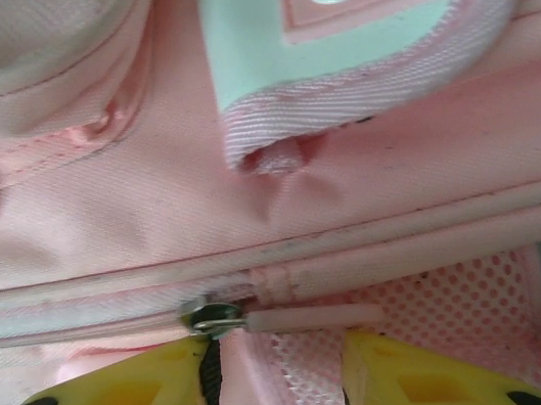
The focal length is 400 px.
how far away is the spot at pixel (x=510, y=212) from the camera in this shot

Approx. 0.088 m.

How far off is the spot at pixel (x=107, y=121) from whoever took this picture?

Approx. 0.090 m.

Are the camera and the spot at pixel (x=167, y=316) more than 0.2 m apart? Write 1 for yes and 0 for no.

0

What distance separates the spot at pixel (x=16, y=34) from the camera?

Approx. 0.084 m.

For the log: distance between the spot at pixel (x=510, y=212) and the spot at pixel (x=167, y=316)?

Approx. 0.083 m.

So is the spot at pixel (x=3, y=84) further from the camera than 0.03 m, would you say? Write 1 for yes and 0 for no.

1

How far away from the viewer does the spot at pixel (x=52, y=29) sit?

Approx. 0.082 m.

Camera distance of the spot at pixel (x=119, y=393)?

Approx. 0.070 m.

